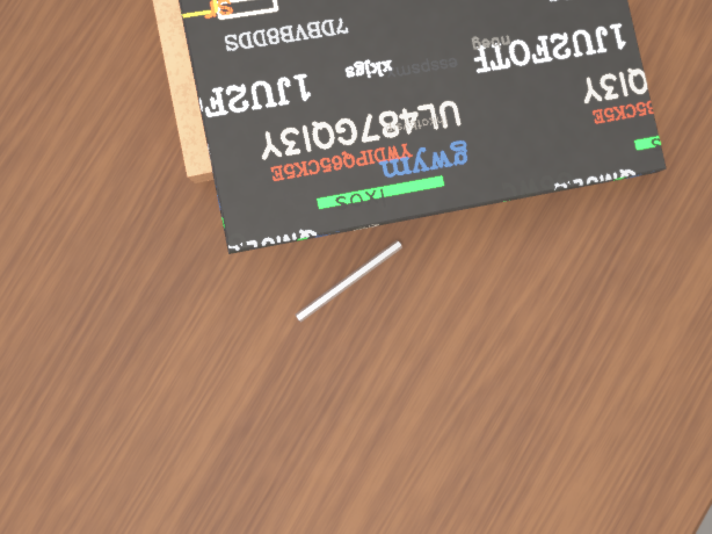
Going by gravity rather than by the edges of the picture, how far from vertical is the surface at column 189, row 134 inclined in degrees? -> 90 degrees.
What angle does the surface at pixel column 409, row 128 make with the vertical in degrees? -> 81 degrees.
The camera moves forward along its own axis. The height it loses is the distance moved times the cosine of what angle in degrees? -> 3 degrees.
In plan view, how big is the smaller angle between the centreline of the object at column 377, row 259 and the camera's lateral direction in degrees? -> 36 degrees.
